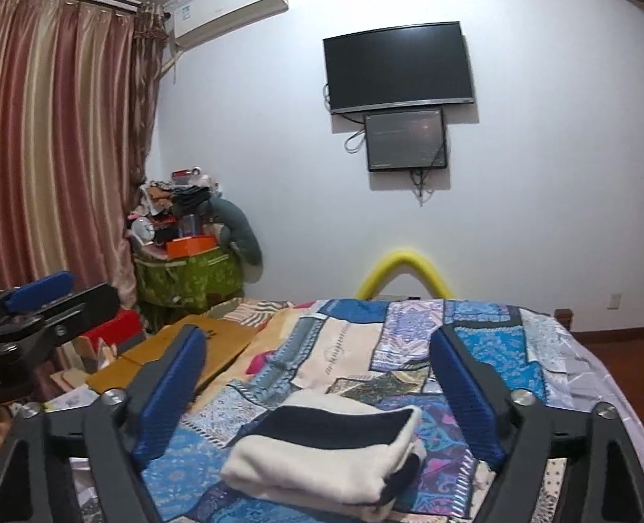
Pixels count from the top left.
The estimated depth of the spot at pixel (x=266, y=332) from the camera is 95.3 centimetres.
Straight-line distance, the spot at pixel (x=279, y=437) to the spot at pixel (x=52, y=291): 31.2 centimetres.
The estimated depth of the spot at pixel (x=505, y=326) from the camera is 74.0 centimetres.
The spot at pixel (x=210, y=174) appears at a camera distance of 199.2 centimetres.
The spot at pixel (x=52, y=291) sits 17.5 centimetres from the camera.
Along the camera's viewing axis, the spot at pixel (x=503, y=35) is 116.1 centimetres out.
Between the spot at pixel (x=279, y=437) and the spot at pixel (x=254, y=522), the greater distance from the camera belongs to the spot at pixel (x=279, y=437).
